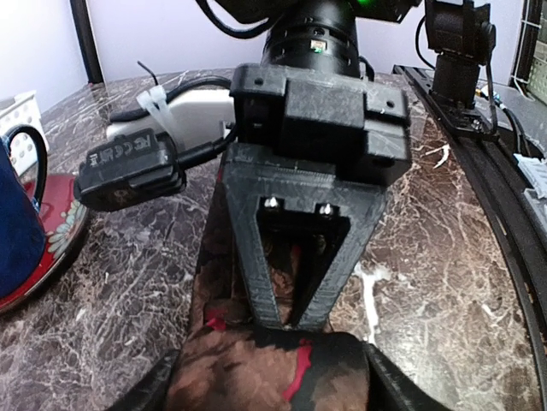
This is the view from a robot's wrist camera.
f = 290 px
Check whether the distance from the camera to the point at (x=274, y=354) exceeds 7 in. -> No.
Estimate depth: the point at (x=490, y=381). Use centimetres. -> 9.5 cm.
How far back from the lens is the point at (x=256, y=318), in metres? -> 0.106 m.
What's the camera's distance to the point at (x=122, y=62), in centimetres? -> 62.3 cm.
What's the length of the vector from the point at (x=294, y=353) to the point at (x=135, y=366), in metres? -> 0.094 m.
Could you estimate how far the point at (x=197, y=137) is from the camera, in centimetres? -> 13.3 cm.
